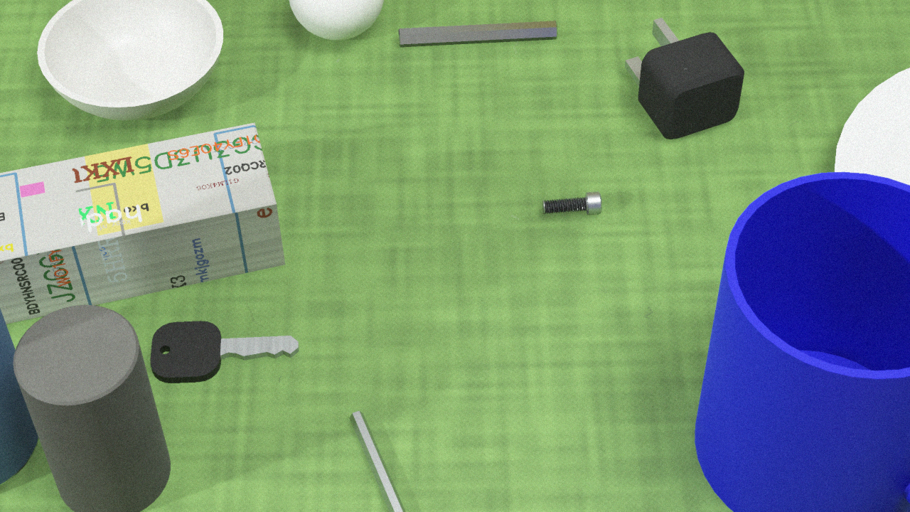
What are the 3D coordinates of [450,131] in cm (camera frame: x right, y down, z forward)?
(-0.2, -5.3, 70.4)

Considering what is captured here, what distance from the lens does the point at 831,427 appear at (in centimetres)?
51.8

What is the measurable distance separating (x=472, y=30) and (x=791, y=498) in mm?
276

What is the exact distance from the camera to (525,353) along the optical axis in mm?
628

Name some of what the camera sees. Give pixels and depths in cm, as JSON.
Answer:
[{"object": "bowl", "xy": [130, 55], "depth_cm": 73.1}, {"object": "plug", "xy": [687, 82], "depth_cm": 67.4}]

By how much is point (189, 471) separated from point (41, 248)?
10.2 cm

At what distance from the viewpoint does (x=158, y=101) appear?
68.1 centimetres

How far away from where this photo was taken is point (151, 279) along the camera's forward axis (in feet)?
2.11

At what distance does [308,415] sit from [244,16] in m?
0.23

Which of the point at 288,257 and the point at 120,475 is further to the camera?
the point at 288,257

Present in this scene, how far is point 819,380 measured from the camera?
0.50m

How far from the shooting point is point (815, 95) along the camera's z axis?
0.71 m

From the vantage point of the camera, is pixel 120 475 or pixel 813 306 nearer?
pixel 120 475

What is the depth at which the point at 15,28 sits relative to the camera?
0.75 m

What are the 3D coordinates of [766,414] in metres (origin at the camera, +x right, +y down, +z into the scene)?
(0.100, 0.051, 0.530)

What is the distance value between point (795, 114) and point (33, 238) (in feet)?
1.06

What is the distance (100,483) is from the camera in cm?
56.3

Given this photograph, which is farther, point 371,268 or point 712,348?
point 371,268
